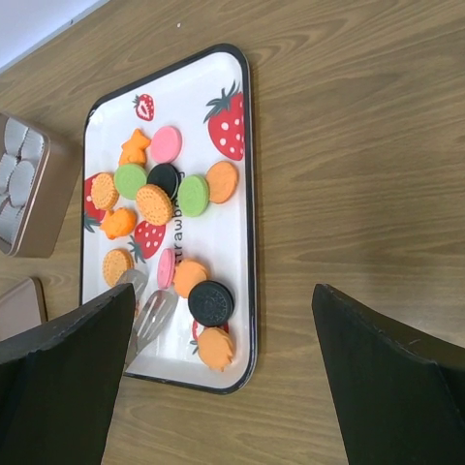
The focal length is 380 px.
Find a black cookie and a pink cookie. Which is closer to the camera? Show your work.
Black cookie: pixel (210, 300), depth ≈ 36.7 cm
Pink cookie: pixel (165, 147), depth ≈ 43.9 cm
Depths: 36.7 < 43.9
Closer to the camera: black cookie
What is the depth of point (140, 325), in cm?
44.5
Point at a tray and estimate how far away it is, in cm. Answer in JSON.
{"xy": [218, 237], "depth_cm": 39.0}
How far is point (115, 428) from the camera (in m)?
0.46
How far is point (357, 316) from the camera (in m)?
0.10
